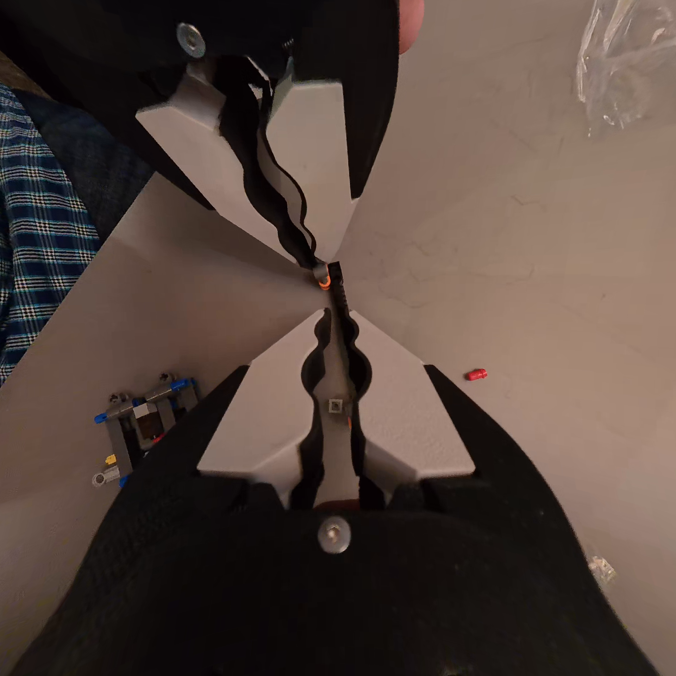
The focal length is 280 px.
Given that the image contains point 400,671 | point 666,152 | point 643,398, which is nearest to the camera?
point 400,671

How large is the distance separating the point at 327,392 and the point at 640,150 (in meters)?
0.25

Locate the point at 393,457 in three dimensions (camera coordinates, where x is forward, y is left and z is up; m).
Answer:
(0.066, -0.013, -0.028)

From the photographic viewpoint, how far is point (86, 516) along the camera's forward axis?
0.579 feet

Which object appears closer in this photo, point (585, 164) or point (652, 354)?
point (652, 354)

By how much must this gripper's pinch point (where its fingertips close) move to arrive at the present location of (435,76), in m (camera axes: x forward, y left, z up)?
(0.051, -0.069, 0.173)

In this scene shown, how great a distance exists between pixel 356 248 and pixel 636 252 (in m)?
0.17

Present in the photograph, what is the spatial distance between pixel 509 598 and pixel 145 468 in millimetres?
72

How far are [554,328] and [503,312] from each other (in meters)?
0.03

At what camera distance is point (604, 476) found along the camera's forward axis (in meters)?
0.16

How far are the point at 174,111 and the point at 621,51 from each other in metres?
0.29

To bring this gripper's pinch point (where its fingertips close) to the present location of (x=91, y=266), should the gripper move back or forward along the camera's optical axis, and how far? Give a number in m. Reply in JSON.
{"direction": "forward", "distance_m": 0.052}

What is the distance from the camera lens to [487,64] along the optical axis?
20.1 centimetres

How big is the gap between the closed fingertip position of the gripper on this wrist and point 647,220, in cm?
20.0

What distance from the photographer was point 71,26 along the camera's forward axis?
62 mm

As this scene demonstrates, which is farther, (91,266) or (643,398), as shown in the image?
(91,266)

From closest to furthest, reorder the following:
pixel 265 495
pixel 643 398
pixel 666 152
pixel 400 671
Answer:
pixel 400 671 → pixel 265 495 → pixel 643 398 → pixel 666 152

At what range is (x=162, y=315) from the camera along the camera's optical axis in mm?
194

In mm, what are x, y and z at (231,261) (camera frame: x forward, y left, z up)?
(196, 74, 53)

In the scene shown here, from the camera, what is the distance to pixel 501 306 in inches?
6.91

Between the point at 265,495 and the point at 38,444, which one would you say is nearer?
the point at 265,495

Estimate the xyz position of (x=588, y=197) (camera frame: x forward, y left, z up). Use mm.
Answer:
(181, -160, 90)

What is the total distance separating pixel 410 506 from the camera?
56 mm

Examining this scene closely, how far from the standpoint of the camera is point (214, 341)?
188 millimetres

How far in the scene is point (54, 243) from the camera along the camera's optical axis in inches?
8.35

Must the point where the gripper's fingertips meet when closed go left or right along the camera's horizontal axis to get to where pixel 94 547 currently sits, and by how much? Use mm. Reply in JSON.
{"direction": "left", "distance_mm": 44}

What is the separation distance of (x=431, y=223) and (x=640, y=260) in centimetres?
12.6
